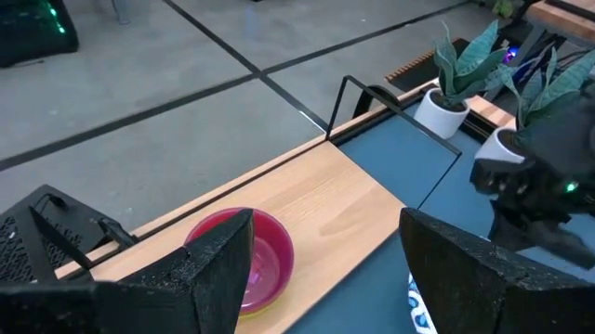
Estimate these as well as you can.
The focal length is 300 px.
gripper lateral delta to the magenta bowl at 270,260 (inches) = left 1.8
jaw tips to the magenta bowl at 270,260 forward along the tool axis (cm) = 20.2
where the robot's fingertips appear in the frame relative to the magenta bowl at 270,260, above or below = above
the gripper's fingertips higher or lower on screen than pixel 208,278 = higher
